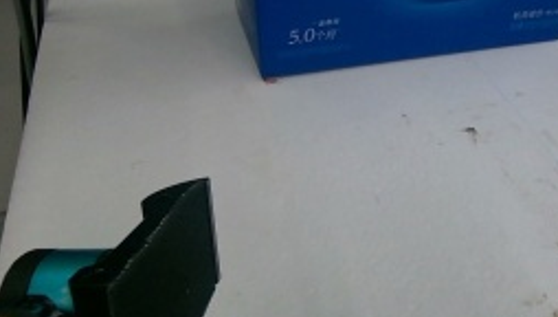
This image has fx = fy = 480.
in the picture how much farther away the spot at pixel (370, 122) is than the spot at pixel (372, 315)
9.0 centimeters
in the picture how much farther away the spot at pixel (7, 122) is than the spot at pixel (205, 60)
100.6 centimeters
in the picture how much farther away the spot at pixel (157, 29) is than the spot at pixel (365, 274)
15.2 centimeters
Estimate how far from the lens the spot at pixel (447, 278) is.
21.7 centimeters
how far between the spot at pixel (370, 122) and the spot at pixel (205, 60)
12.7 centimeters
Tell me how far it is between the spot at pixel (7, 122) and the spot at pixel (372, 315).
137.1 centimeters
